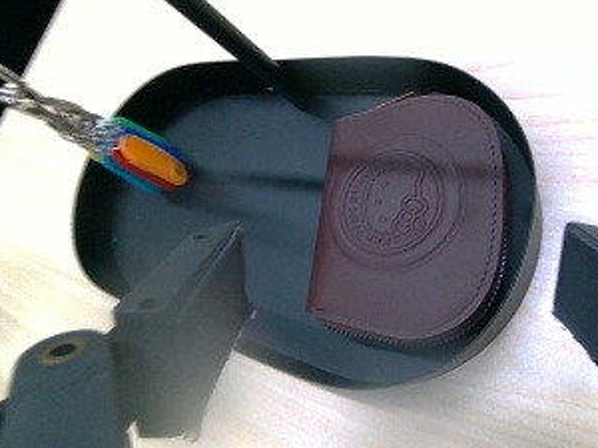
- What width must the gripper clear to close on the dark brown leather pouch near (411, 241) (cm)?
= 8.0
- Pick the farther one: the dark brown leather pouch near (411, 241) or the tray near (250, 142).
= tray
